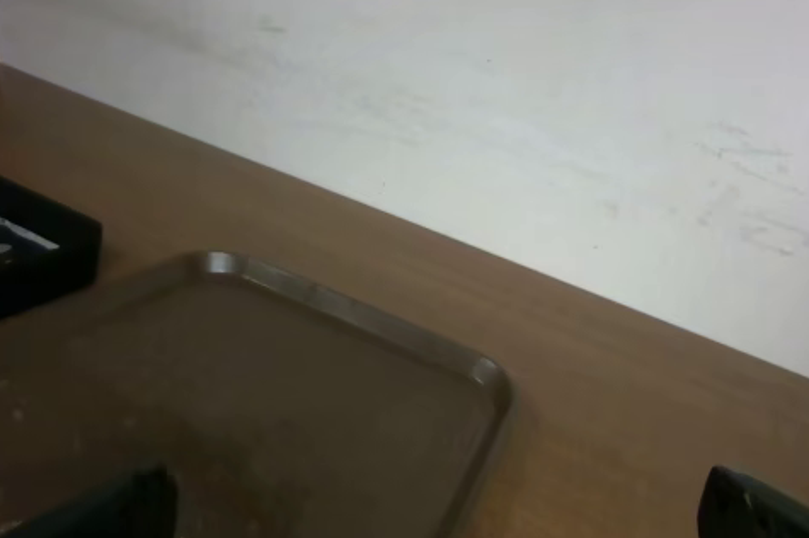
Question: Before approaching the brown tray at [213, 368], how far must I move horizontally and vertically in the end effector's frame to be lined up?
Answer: To center the brown tray at [213, 368] on the tool axis, the gripper moves 153 mm left and 135 mm down.

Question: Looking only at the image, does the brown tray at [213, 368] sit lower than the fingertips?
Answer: No.

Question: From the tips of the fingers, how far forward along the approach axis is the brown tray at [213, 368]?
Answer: In the pointing direction, the distance still to close between the jaws and the brown tray at [213, 368] is 248 mm.

